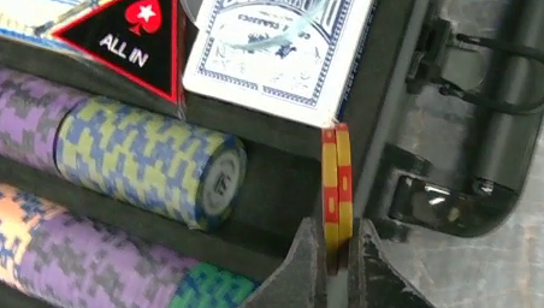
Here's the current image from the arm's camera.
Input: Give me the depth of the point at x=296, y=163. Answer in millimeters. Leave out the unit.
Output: 222
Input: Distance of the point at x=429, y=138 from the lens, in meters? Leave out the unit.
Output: 0.233
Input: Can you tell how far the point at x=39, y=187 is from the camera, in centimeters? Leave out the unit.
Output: 24.6
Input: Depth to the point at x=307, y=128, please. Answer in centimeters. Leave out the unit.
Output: 20.3
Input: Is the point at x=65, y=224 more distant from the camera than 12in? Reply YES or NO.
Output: NO.
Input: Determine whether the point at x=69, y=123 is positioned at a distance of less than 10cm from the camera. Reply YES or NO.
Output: NO.
